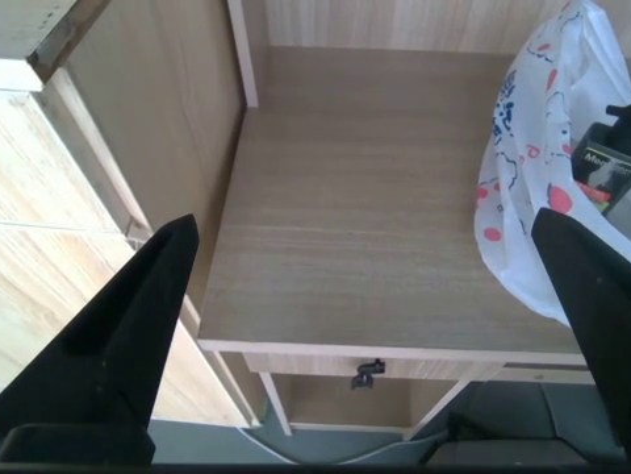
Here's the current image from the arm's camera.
Camera distance of the spot at column 228, row 429, in centimeters? 99.9 cm
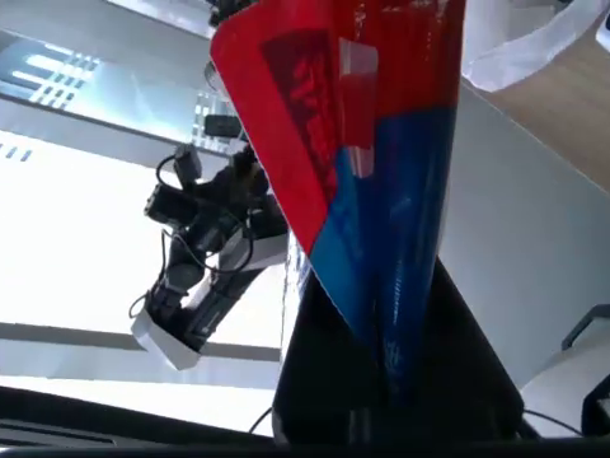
Camera distance of the spot at column 225, row 279, in centimeters? 66.9 cm
